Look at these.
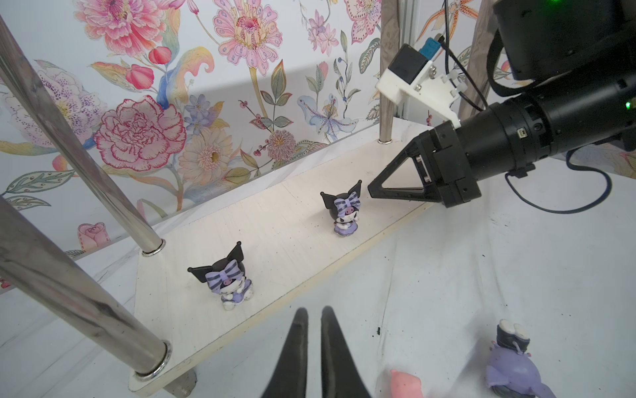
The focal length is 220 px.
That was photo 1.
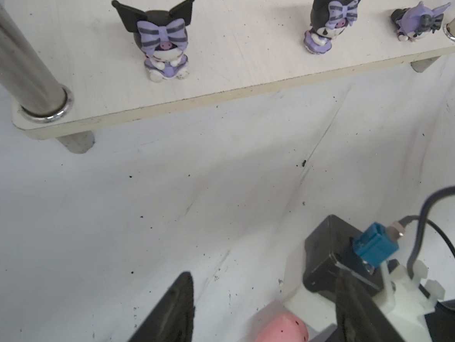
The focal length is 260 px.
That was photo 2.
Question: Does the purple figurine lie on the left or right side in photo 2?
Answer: right

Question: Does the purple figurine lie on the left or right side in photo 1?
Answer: right

